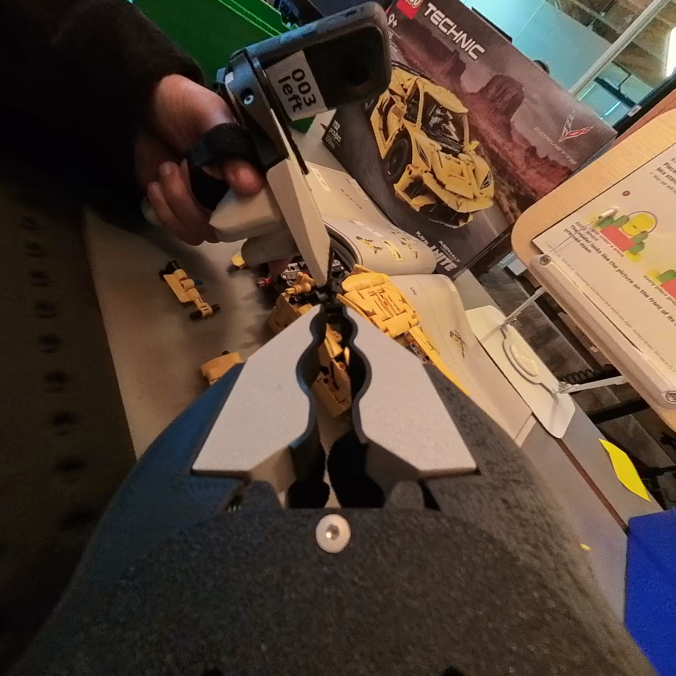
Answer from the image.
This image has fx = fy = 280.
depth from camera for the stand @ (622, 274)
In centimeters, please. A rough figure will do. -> 33 cm
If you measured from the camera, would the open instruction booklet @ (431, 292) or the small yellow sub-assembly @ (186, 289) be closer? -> the small yellow sub-assembly
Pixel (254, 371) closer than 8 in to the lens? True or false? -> true
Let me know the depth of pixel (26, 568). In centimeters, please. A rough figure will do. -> 10 cm
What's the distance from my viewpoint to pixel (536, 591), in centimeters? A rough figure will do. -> 4 cm
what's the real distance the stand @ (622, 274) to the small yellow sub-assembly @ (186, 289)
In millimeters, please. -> 461 mm
